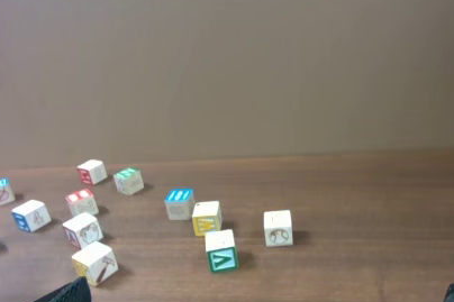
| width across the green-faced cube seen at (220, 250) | 3 cm |
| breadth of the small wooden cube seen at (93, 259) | 4 cm |
